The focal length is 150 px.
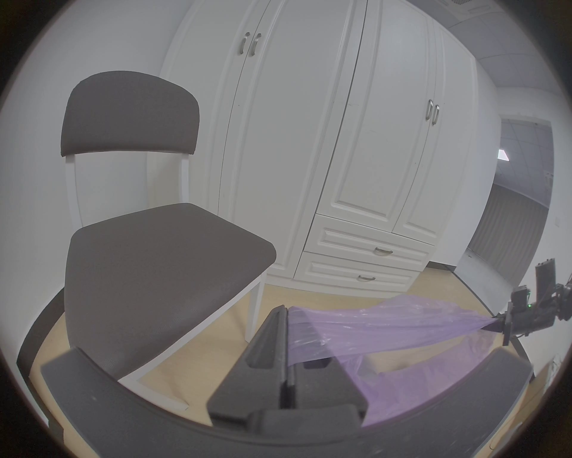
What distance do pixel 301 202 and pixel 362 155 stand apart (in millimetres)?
302

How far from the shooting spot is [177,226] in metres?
0.31

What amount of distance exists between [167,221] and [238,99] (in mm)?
481

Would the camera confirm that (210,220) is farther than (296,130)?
No

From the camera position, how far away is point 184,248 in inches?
9.77

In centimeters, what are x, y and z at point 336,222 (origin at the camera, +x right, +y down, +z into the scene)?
(21.6, -3.0, 63.4)

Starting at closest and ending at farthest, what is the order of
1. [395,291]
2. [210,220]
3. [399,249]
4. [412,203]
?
[210,220], [412,203], [399,249], [395,291]

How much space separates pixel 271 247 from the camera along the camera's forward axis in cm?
33.9

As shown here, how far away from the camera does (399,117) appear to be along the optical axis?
0.44m

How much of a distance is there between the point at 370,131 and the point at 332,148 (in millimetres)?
167

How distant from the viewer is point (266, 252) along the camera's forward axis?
0.32m

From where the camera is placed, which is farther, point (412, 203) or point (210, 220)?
point (412, 203)

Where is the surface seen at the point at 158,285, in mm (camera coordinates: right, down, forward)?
(-171, 76, 164)

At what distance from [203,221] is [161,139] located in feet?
0.85

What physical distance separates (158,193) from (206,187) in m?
0.27

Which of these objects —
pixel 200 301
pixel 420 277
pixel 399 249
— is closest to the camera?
pixel 200 301

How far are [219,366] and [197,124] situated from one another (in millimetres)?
783

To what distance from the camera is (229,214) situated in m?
0.63

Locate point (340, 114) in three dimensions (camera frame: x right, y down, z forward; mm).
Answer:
(199, -416, 459)

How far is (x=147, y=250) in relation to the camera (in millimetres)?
211

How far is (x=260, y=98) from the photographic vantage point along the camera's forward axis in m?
0.44

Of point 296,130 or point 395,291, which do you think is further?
point 395,291

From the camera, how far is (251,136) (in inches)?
19.74
